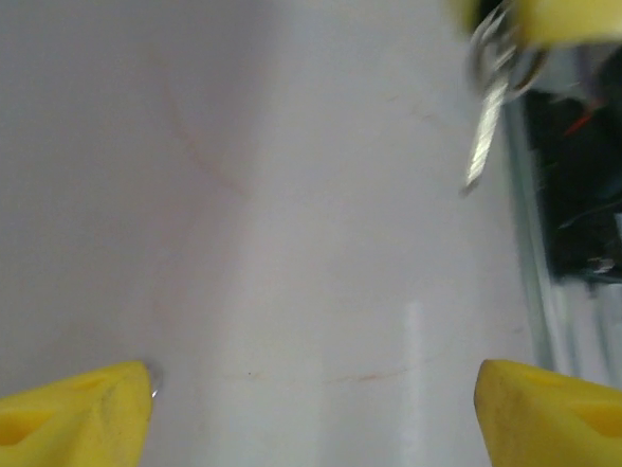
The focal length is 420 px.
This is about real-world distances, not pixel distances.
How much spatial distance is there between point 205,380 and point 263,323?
0.164 ft

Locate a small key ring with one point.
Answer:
(490, 39)

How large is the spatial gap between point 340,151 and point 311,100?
0.06m

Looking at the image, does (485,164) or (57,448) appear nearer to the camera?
(57,448)

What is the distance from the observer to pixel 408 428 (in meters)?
0.27

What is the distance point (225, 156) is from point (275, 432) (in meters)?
0.20

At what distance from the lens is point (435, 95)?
399mm

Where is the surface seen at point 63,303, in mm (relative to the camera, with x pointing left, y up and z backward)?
(153, -43, -255)

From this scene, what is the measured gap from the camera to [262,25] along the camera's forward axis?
1.288ft

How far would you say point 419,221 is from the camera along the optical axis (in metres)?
0.34

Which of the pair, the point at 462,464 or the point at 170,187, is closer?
the point at 462,464

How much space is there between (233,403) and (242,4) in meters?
0.36

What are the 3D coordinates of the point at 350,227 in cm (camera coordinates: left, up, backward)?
(-3.0, 0.5, -31.9)

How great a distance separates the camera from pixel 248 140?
0.33m

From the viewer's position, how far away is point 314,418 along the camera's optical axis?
0.845ft

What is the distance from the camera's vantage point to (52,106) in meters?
0.31

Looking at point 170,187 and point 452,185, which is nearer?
point 170,187

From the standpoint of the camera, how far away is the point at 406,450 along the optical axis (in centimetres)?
26.1
